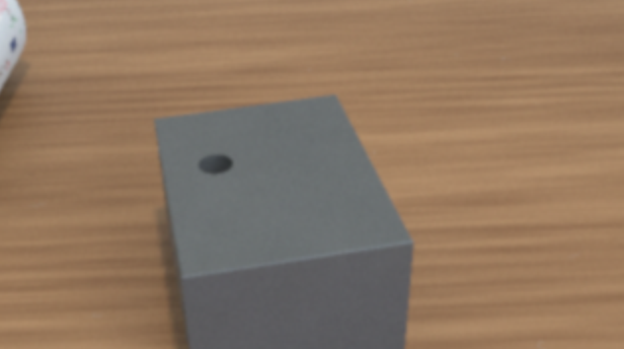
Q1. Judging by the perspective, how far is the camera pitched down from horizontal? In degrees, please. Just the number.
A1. 36

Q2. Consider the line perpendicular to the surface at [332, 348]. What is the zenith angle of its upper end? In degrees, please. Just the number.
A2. 90

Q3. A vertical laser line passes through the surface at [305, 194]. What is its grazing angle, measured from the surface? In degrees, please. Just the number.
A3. 90

